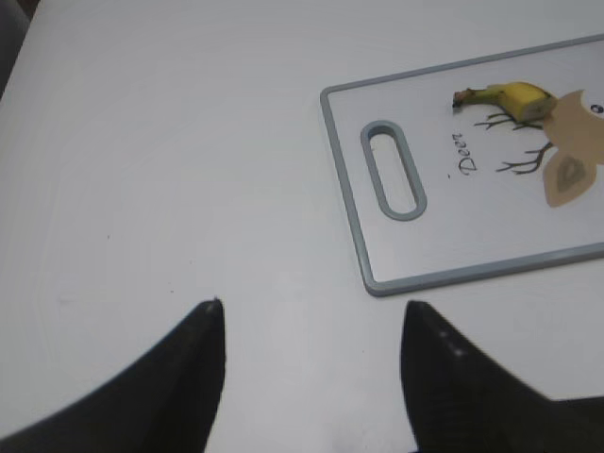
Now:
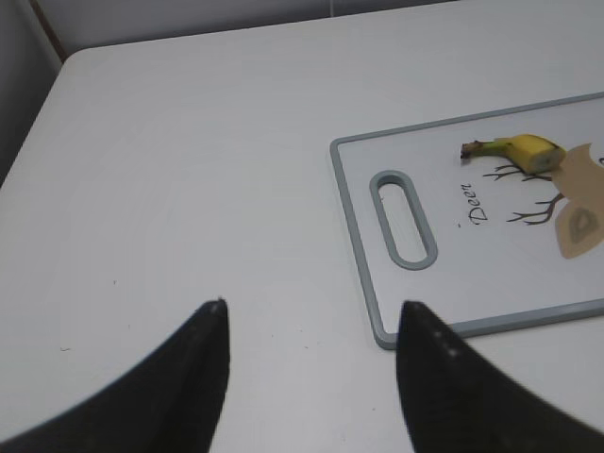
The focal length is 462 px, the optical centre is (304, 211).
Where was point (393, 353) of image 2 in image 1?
[381, 300]
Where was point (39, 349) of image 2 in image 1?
[39, 302]
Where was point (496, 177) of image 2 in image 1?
[487, 126]
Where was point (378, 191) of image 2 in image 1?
[369, 141]
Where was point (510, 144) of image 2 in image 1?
[502, 92]
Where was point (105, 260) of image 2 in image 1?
[97, 213]
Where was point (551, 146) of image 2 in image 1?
[543, 95]
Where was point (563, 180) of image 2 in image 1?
[554, 129]
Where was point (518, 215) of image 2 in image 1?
[507, 165]
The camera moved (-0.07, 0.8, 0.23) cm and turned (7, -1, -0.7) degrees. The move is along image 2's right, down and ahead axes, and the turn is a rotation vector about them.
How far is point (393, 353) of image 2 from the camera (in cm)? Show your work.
Match in image 1: (381, 300)
Lens distortion: small
Without the rotation = (381, 300) rotated by (-7, 1, 0.7) degrees = (390, 362)
Shift in y = 362 - 353 = 9 px, too small to triangulate
Depth by eye ≈ 33.9 cm
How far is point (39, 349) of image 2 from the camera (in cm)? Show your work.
Match in image 1: (39, 302)
Lens distortion: small
Without the rotation = (39, 302) rotated by (-7, 1, 0.7) degrees = (40, 358)
Shift in y = 358 - 349 = 9 px, too small to triangulate
Depth by eye ≈ 37.4 cm
